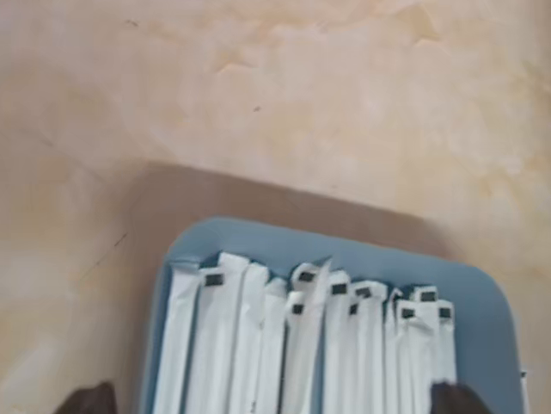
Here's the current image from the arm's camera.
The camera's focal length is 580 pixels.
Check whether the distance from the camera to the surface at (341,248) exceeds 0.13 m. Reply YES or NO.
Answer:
YES
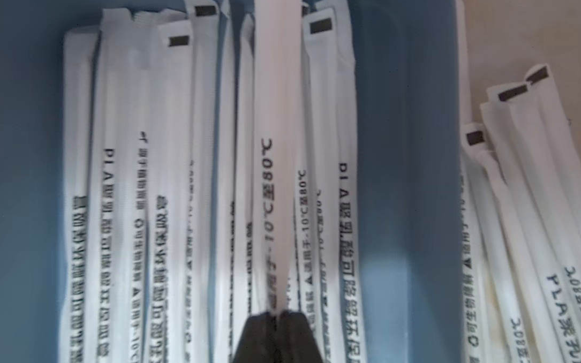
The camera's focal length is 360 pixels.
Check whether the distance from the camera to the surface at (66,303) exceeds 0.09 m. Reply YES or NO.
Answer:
YES
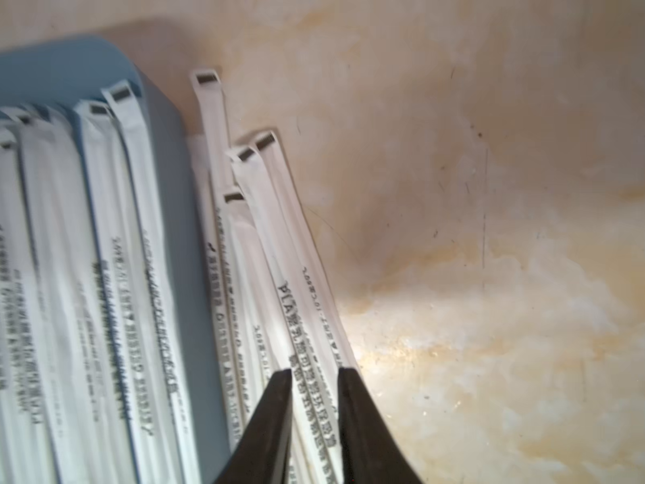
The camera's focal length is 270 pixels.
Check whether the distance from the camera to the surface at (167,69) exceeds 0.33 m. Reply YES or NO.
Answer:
NO
